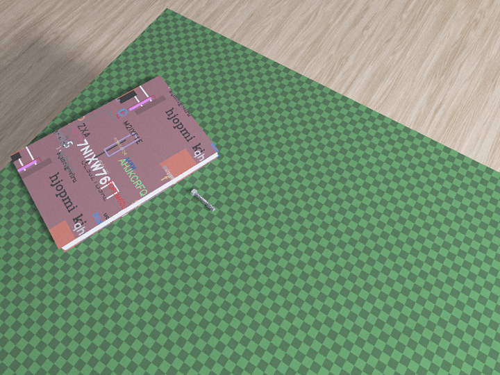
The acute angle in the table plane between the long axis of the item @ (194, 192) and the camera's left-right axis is 42°.
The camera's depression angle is 66°.
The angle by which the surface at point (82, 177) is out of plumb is 90°.
